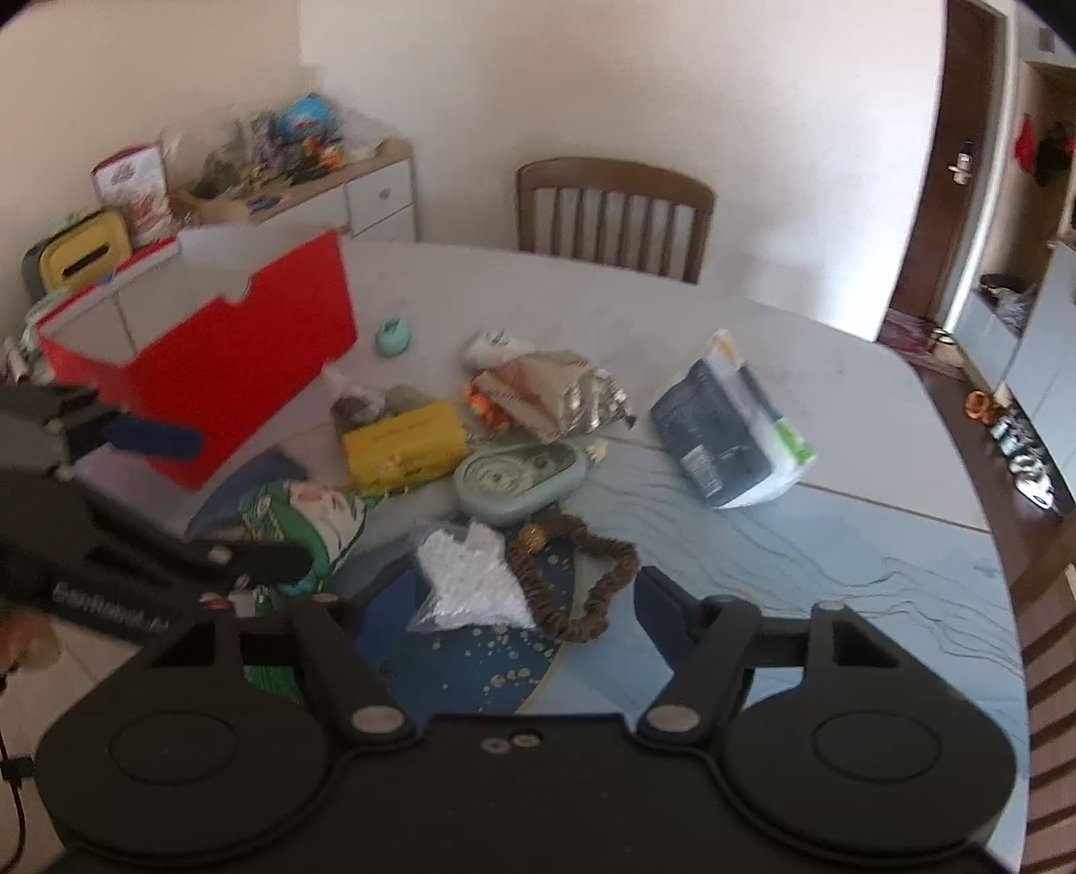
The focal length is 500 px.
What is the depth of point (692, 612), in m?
0.097
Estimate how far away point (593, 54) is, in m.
0.846
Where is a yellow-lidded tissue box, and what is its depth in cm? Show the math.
Position in the image: (416, 447)
Endpoints: (350, 470), (464, 430)
Size in the image = sqrt((464 - 350)**2 + (470 - 430)**2) = 121 px
Actual size ~ 6.9 cm
Depth = focal length * actual size / size in the image = 500 * 6.9 / 121 = 28.5 cm
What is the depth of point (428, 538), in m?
0.243
